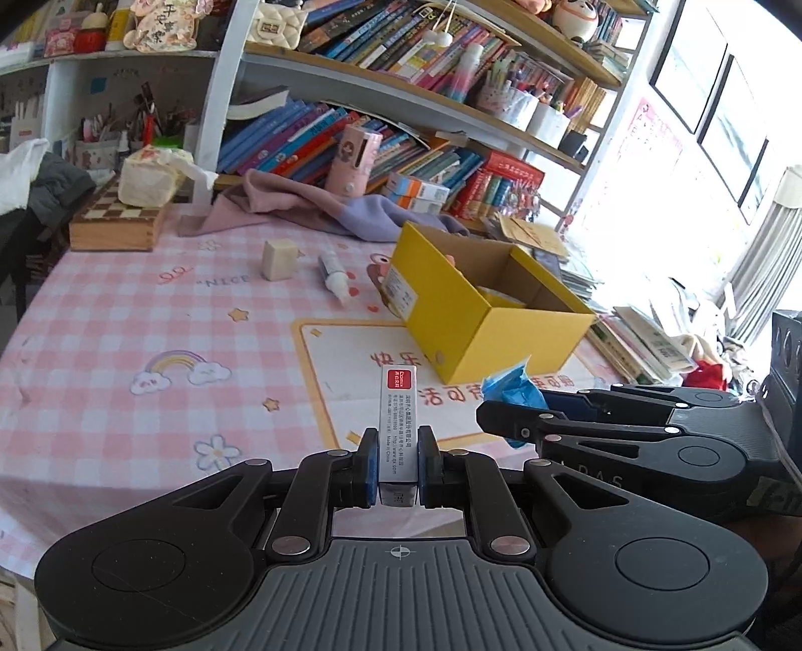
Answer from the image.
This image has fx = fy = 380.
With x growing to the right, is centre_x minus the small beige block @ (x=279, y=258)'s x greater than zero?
Yes.
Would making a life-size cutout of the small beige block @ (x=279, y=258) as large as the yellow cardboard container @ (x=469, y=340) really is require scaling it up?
Yes.
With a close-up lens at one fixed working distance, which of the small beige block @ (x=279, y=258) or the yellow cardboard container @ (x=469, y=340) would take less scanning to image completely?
The small beige block.
